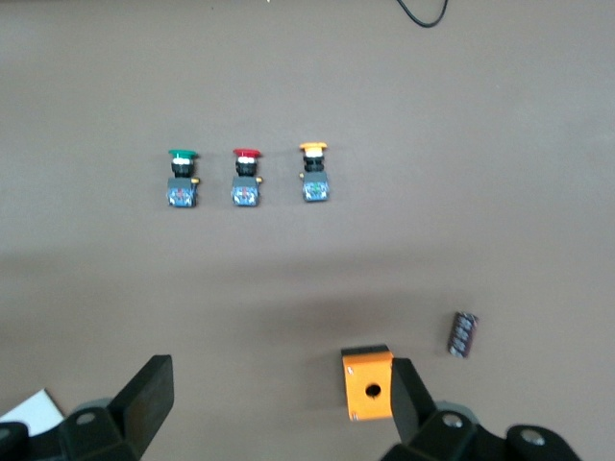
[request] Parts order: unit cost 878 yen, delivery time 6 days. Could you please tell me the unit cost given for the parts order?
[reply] The unit cost is 878 yen.
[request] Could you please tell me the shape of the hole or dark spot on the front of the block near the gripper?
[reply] It is round.
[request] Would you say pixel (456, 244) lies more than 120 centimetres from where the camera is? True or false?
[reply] false
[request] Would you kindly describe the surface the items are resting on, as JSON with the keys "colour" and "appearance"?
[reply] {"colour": "greyish beige", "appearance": "plain and flat"}
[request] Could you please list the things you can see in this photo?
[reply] There are three small push-button parts, an orange and black block, a small dark cylindrical object, part of a dark cable, a white corner of something and two black gripper fingers.
